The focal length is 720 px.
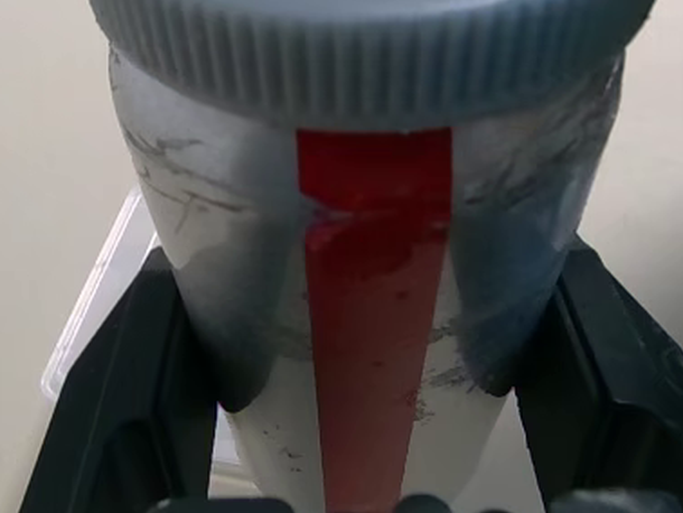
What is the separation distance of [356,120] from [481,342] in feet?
0.134

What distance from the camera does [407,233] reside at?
0.212ft

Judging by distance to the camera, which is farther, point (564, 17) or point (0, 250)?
point (0, 250)

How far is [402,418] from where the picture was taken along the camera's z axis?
0.305 ft

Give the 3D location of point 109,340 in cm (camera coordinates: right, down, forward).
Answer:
(-3.0, 1.1, 9.1)

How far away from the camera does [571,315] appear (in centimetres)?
9.3

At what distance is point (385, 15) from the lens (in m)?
0.047

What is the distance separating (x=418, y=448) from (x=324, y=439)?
14mm

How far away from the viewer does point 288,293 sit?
2.88 inches

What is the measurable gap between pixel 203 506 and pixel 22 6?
16.74 inches

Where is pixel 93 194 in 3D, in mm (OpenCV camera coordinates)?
(-113, -29, 318)

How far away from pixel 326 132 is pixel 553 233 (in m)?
0.032

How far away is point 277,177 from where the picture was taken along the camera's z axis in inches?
2.38

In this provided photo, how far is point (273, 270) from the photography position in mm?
71

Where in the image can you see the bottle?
[364,233]

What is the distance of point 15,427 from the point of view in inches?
9.68

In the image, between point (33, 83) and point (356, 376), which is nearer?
point (356, 376)

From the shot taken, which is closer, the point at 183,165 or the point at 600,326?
the point at 183,165
